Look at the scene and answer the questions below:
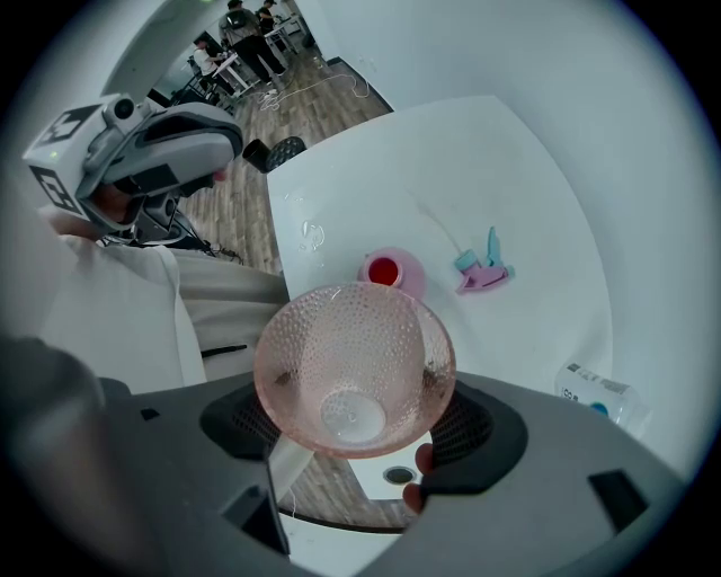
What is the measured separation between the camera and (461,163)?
236 millimetres

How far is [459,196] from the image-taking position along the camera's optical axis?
0.237 meters

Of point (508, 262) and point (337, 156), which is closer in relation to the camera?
point (508, 262)

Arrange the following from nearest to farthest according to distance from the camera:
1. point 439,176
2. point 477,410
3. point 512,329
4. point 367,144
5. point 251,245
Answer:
point 477,410 → point 512,329 → point 439,176 → point 367,144 → point 251,245

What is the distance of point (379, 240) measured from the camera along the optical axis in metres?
0.268

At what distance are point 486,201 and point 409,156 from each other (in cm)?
15.6

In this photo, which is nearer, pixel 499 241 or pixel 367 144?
pixel 499 241

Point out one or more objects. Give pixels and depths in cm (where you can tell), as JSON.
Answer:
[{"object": "small clear bottle", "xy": [597, 393]}, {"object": "white table", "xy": [507, 159]}, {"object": "clear pink dimpled cup", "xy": [355, 367]}, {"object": "small pink container", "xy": [389, 273], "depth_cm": 11.7}]

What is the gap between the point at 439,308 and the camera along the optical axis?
0.783 ft

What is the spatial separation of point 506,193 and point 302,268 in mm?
382

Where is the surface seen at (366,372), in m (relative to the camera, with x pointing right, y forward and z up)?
(0.004, 0.077, -0.041)

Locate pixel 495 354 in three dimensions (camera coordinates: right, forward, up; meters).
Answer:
(0.210, 0.211, -0.103)

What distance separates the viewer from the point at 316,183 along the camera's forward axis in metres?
0.306

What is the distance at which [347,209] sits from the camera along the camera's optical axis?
285mm

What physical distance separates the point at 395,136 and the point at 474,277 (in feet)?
0.988

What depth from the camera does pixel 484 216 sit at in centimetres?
22.4

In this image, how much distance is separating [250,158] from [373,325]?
185.7 cm

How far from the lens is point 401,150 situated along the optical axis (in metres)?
0.265
